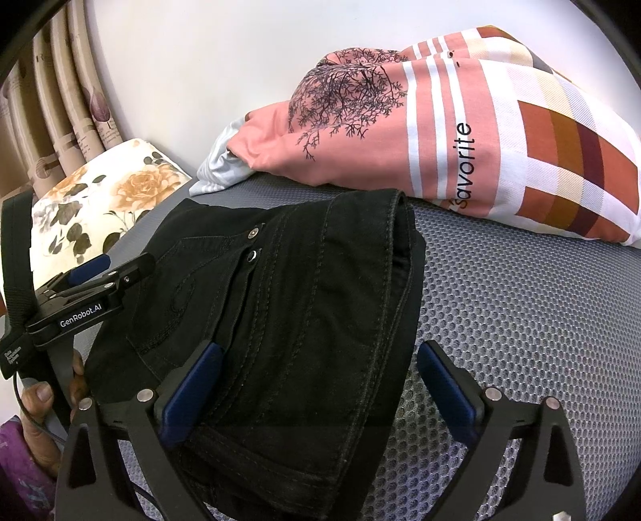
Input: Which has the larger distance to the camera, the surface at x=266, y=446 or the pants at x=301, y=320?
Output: The pants at x=301, y=320 sits farther back.
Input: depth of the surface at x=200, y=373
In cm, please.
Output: Somewhere near 8.6 cm.
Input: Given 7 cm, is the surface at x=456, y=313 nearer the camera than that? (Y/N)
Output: N
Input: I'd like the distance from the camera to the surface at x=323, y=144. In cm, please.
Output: Maybe 20.7 cm.
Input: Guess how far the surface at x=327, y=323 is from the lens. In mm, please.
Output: Maybe 99 mm.
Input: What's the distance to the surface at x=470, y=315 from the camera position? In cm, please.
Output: Around 13.2 cm.
